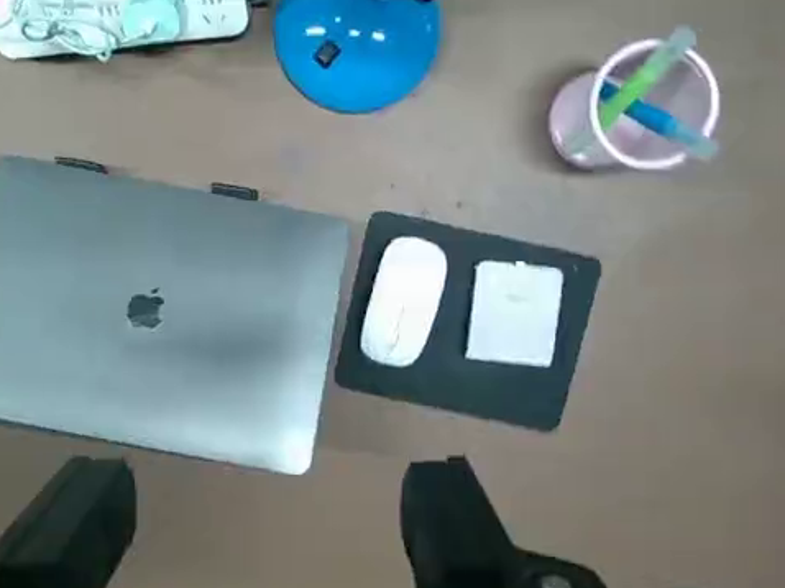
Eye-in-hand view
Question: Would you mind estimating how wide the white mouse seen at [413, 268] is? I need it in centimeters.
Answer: 5.6 centimeters

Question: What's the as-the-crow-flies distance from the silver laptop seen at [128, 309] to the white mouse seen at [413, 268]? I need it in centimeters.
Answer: 23.6 centimeters

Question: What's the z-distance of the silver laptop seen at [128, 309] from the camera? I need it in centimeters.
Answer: 51.2 centimeters

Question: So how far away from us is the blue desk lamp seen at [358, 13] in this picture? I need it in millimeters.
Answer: 522 millimeters

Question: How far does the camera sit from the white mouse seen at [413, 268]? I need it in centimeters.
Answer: 53.6 centimeters

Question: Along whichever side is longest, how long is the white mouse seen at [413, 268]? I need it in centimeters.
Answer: 11.2 centimeters

